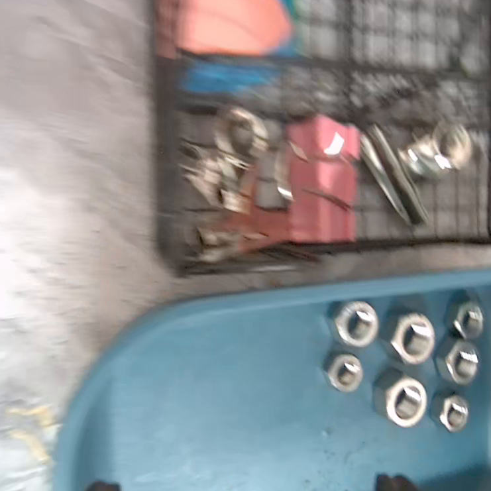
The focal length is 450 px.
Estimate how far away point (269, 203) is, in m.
0.198
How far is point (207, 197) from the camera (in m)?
0.181
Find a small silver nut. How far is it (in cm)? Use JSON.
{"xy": [398, 390], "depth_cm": 22.3}
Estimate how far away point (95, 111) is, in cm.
18.5
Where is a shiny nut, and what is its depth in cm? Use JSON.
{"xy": [460, 357], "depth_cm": 24.5}
